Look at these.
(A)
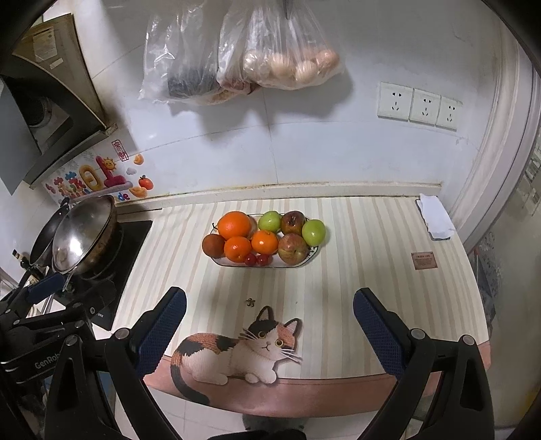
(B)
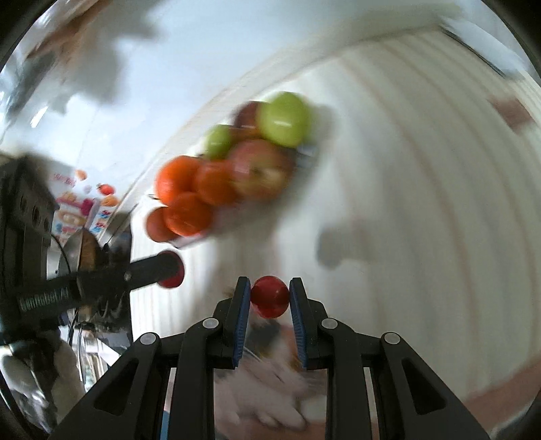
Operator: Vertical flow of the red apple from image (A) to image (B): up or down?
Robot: Up
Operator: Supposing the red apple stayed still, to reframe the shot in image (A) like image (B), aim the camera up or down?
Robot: Down
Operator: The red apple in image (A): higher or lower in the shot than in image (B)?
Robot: Lower
